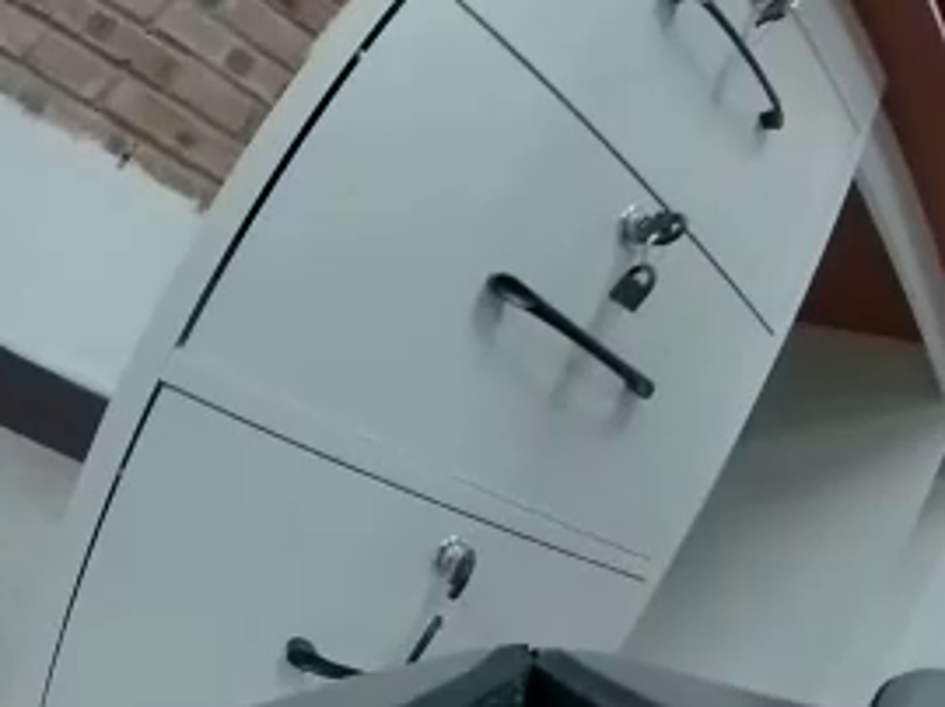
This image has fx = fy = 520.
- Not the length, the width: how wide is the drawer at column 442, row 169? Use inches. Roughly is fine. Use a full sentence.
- The real-world width of the drawer at column 442, row 169 is close to 7 inches.
